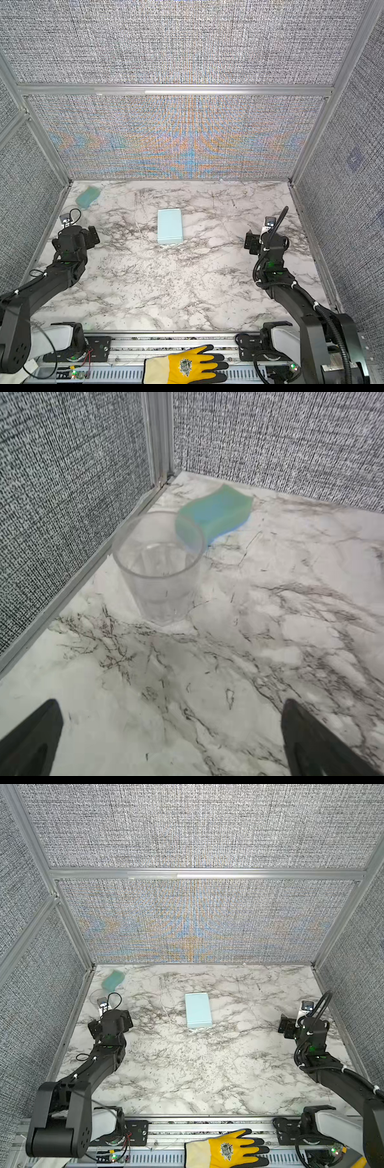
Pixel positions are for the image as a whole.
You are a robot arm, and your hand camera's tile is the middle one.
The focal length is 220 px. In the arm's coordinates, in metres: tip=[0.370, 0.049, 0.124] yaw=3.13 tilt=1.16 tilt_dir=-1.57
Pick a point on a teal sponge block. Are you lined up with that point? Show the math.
Teal sponge block: at (217, 515)
Where the gripper would land if it went straight down: (172, 749)
Offset right in the image ≈ 0.070 m
Offset up in the image ≈ 0.249 m
Image right, in the arm's axes = (cos(yaw), sin(yaw)) = (cos(3.13), sin(3.13)) = (-1.000, 0.012)
Image up, in the arm's axes = (-sin(yaw), cos(yaw)) = (-0.012, -1.000)
Move = offset right × image right + offset up × image up = 0.070 × (-1.000, 0.012) + 0.249 × (-0.012, -1.000) = (-0.073, -0.248) m
Target = tip + move = (0.370, 0.049) + (-0.073, -0.248) = (0.297, -0.199) m
Length of the move = √((-0.073)² + (-0.248)²) = 0.259 m
Lined up (within 0.02 m)? 0.259 ≥ 0.02, so no
